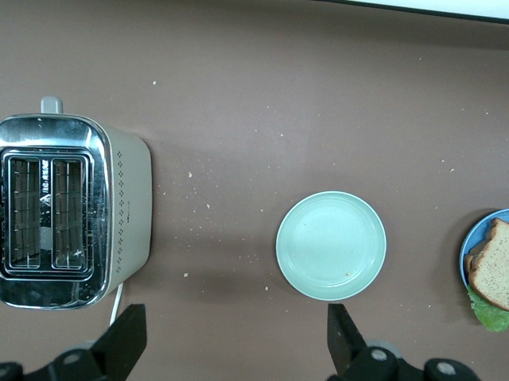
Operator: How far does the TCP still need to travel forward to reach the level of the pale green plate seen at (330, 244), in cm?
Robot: 40 cm.
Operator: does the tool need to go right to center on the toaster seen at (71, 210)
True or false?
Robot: False.
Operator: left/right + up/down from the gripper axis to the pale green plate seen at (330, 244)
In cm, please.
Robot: Right: 14 cm, then down: 7 cm.
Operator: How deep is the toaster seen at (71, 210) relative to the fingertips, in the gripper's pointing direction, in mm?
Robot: 244 mm.
